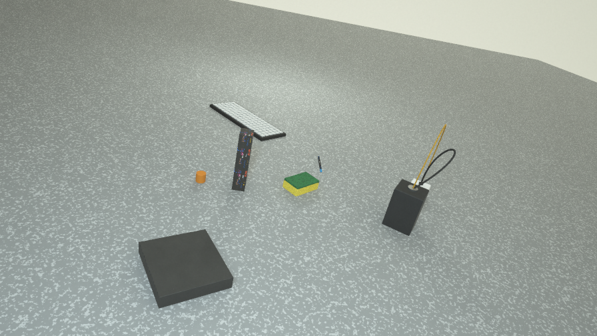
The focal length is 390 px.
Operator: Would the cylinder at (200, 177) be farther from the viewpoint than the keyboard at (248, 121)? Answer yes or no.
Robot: no
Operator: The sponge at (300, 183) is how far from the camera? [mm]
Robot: 1225
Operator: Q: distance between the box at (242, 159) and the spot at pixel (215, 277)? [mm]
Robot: 401
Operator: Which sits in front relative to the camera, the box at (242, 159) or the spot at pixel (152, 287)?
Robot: spot at pixel (152, 287)
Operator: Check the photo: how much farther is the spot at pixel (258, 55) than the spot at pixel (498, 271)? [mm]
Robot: 1638
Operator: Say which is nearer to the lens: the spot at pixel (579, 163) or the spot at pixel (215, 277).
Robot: spot at pixel (215, 277)
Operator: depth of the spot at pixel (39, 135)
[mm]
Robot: 1232
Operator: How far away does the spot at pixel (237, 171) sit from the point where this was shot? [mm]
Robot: 1149
